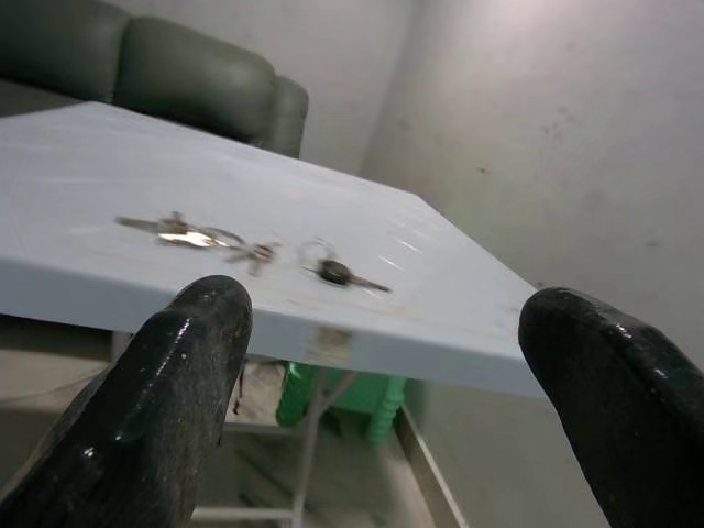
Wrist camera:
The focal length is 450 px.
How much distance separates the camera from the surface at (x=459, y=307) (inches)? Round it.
around 19 inches
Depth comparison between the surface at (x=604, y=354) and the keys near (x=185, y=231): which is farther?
the keys near (x=185, y=231)
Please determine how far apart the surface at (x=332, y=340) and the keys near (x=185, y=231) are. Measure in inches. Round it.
around 7 inches
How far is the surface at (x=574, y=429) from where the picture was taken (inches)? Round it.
around 3 inches
